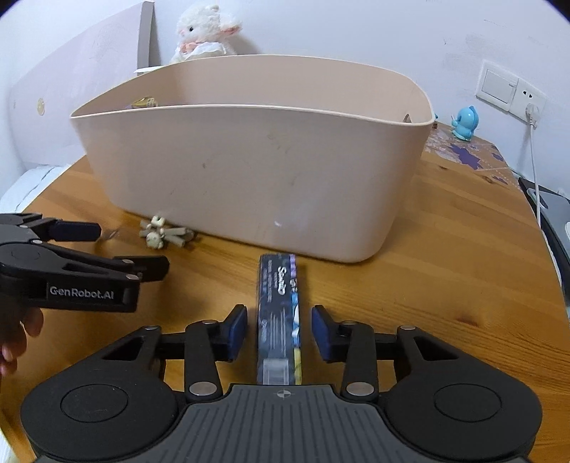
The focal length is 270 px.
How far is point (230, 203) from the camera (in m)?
0.168
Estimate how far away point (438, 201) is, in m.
0.260
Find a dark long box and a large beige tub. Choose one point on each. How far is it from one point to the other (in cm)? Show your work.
Dark long box: at (279, 312), depth ≈ 13.5 cm
Large beige tub: at (257, 168), depth ≈ 14.0 cm
Offset across the image ≈ 7.8 cm
Depth offset = 14.0 − 13.5 = 0.5 cm
Distance = √(offset across the image² + depth offset²) = √(7.8² + 0.5²) = 7.8 cm
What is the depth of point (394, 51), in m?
0.386
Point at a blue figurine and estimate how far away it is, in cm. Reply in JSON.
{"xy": [465, 123], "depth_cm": 37.0}
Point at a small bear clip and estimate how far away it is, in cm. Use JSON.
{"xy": [159, 234], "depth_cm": 20.8}
